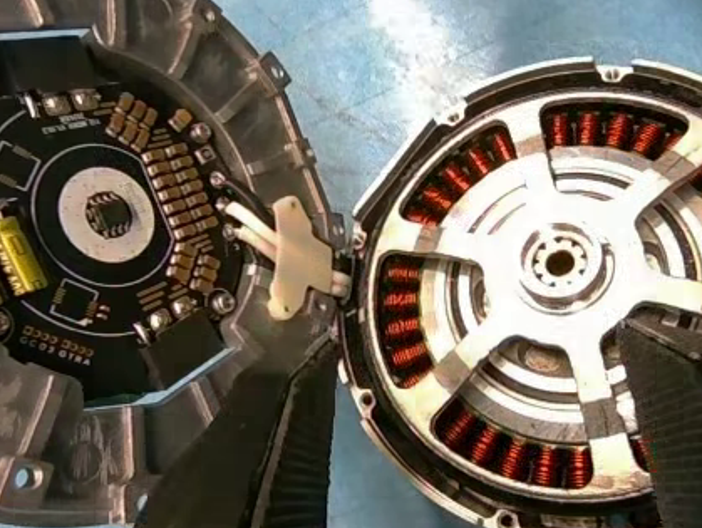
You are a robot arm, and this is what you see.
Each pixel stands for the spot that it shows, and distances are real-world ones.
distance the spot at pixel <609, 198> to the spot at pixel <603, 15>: 2.8 inches.
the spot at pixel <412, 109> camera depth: 7.1 inches.
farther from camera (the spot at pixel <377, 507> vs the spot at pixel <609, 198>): The spot at pixel <377, 507>.
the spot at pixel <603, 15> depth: 6.5 inches.
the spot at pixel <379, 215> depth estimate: 5.6 inches.
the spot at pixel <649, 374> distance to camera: 3.9 inches.
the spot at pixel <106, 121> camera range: 4.6 inches.
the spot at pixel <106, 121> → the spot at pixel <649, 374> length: 3.9 inches.
